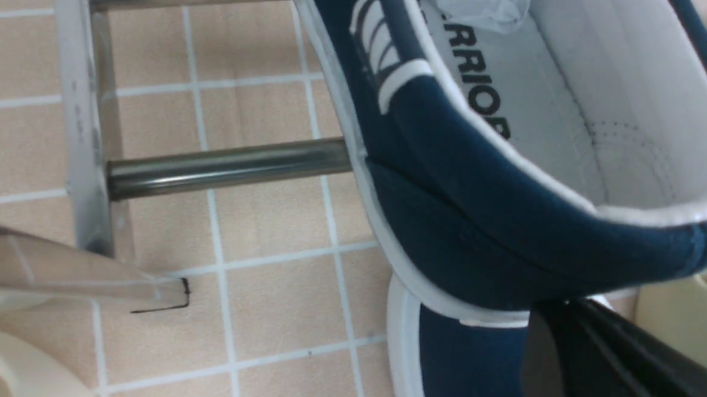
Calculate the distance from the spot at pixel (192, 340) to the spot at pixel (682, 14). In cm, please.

19.0 centimetres

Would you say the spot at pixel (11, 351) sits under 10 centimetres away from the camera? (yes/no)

no

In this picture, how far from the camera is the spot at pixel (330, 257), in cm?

23.1 centimetres

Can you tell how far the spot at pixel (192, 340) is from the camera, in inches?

8.5 inches

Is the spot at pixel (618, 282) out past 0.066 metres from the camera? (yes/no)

yes

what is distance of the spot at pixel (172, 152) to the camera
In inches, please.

9.1 inches

